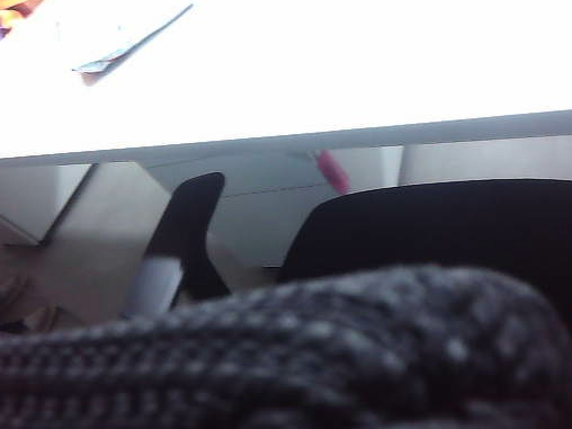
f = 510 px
please estimate depth for pixel <10, 141>
Reply in plain English.
About 823 mm.
please estimate depth for pixel <209, 45>
Reply in plain English.
About 671 mm.
please estimate depth for pixel <270, 57>
Reply in plain English.
About 572 mm.
please estimate depth for pixel <185, 70>
Reply in plain English.
About 663 mm.
